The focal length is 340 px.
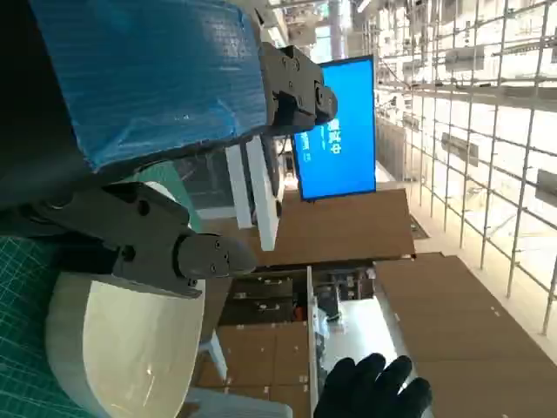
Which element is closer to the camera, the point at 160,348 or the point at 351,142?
the point at 160,348

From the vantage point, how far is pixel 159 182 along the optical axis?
49.6 centimetres

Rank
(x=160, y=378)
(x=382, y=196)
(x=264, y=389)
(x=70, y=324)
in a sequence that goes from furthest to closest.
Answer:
(x=382, y=196), (x=264, y=389), (x=160, y=378), (x=70, y=324)

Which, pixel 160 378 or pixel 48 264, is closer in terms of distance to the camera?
pixel 48 264

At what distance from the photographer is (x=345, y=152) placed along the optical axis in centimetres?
135.1

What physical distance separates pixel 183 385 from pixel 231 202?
3.965 ft

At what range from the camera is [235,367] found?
7.949ft

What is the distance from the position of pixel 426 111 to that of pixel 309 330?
364.0cm

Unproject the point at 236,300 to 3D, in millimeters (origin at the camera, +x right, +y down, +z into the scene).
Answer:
(-359, 776, 2983)

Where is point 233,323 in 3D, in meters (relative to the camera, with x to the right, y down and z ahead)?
(-0.368, 0.945, 2.870)

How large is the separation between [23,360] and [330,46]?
16.699 feet

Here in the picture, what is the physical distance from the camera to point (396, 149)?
5.11 m

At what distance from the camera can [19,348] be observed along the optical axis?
0.25 meters

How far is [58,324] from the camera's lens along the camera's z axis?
0.25 meters

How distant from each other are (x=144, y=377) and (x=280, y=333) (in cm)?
242.9

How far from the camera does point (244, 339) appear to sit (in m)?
2.65

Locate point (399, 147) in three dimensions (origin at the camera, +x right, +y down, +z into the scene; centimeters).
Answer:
(182.1, -95.2, 509.8)

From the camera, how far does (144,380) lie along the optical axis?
0.39 metres

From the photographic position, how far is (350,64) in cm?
123.3

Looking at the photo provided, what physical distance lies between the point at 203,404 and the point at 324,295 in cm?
216.9

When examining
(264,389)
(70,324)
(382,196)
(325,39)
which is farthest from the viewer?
(325,39)

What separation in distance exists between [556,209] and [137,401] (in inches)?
157.42

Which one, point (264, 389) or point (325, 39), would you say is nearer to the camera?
point (264, 389)
